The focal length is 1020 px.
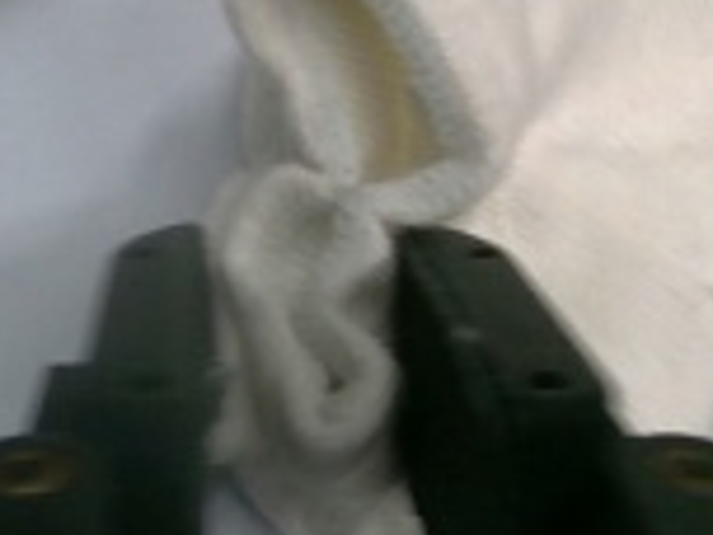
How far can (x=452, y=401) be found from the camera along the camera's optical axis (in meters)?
0.078

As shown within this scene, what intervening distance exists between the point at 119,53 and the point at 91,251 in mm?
27

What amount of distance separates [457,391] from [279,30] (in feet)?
0.137

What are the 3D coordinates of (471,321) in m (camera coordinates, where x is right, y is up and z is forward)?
(0.009, -0.004, 0.081)

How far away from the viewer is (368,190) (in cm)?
9.7

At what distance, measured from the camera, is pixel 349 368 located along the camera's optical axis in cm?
9.0

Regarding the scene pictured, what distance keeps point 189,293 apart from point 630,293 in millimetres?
52

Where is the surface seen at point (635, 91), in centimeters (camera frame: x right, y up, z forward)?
(3.3, 2.1, 12.9)

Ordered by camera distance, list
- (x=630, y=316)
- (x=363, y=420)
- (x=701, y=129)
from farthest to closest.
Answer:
(x=701, y=129) > (x=630, y=316) > (x=363, y=420)

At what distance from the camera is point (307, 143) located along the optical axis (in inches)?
3.81

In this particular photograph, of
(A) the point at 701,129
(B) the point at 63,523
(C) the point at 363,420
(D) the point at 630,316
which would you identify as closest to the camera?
(B) the point at 63,523

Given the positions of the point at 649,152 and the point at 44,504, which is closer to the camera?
the point at 44,504

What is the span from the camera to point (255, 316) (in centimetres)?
9.0

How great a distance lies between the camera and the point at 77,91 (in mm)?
116

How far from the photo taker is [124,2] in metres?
0.124

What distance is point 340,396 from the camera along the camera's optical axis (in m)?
0.090

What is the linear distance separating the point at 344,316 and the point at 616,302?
0.034 meters

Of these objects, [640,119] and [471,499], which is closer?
[471,499]

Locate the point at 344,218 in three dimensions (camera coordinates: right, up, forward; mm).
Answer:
(-1, 5, 95)

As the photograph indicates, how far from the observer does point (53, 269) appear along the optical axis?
0.107 meters

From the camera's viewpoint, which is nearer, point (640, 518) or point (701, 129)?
point (640, 518)

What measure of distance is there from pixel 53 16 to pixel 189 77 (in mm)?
18
